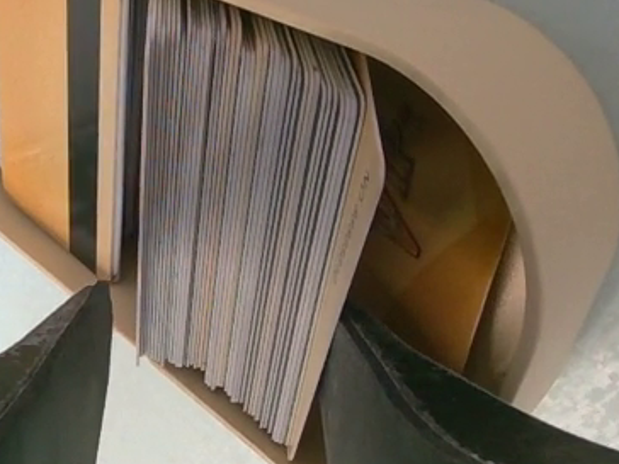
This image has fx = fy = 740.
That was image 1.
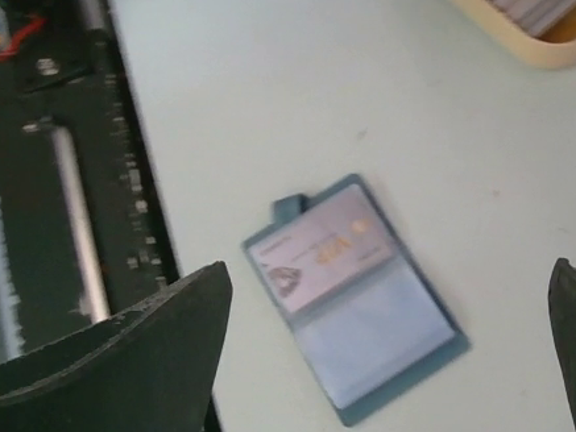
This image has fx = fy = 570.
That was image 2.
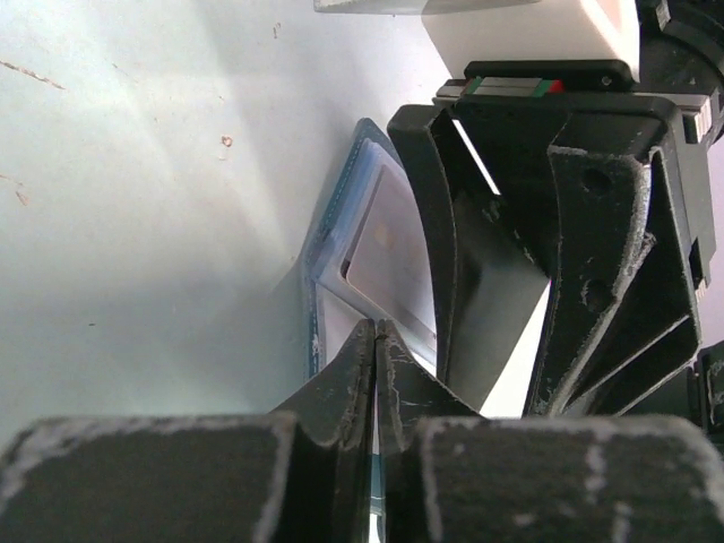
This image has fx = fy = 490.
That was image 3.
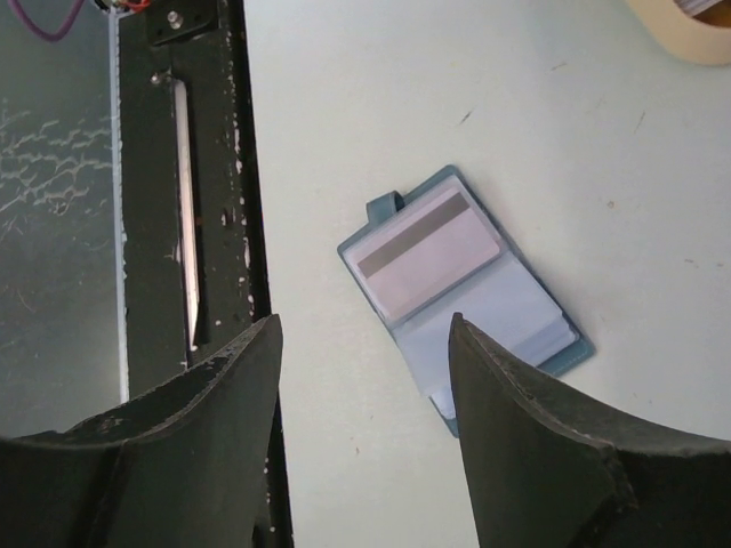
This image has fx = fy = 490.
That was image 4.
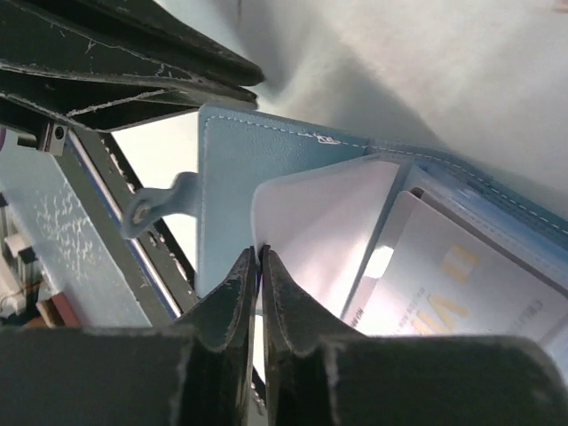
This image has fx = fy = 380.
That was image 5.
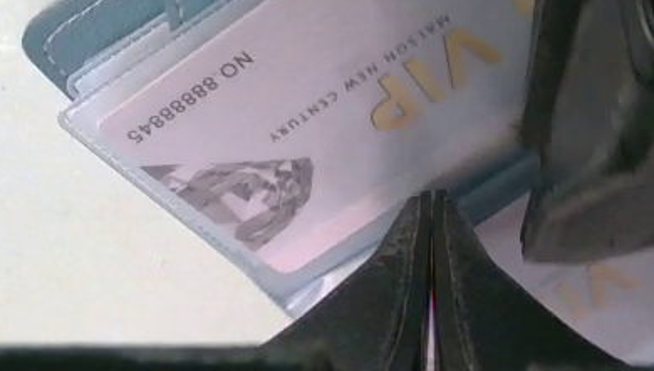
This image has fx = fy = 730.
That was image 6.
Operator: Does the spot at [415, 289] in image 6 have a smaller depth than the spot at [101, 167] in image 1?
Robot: Yes
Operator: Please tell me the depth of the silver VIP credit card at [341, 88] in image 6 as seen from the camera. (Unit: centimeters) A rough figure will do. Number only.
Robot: 13
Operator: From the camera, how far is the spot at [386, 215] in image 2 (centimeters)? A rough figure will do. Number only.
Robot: 43
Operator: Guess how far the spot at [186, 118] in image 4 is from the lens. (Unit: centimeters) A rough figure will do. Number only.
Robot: 43
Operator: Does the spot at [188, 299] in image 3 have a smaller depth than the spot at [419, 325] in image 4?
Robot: Yes
